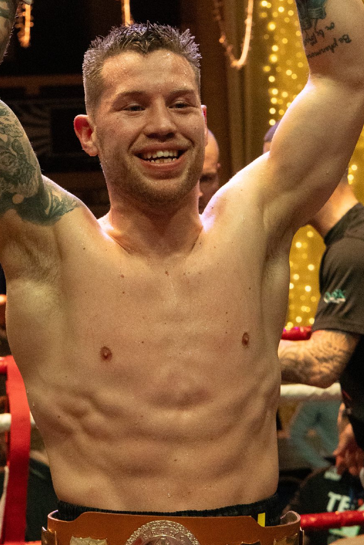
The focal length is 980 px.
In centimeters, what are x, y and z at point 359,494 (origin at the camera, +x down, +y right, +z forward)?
(61, 49, 277)

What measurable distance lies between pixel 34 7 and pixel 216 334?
22.4ft

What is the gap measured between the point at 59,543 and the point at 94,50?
0.79 metres

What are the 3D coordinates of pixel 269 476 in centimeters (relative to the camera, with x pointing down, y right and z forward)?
(32, 14, 155)

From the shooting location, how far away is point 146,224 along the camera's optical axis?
62.2 inches

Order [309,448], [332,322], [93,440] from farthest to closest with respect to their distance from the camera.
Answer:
[309,448]
[332,322]
[93,440]

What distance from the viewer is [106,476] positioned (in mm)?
1482

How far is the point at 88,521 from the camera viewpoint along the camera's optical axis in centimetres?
145

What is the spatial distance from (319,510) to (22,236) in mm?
1638

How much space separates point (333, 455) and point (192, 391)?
6.04ft

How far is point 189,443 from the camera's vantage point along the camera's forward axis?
149 centimetres

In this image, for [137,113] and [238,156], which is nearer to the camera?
[137,113]

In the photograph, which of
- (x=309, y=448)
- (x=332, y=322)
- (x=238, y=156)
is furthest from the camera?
(x=238, y=156)

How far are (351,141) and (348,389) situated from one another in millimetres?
830

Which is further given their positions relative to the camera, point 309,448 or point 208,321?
point 309,448

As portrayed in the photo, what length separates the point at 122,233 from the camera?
1.59 metres

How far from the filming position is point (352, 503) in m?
2.76

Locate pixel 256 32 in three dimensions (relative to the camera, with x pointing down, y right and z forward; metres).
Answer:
(-1.58, 0.49, 6.40)

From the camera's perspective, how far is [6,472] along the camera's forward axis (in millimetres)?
2350

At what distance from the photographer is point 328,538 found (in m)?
2.80

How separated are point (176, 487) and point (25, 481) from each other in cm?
70

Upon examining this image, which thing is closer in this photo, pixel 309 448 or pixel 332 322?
pixel 332 322

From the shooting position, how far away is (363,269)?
2187 millimetres
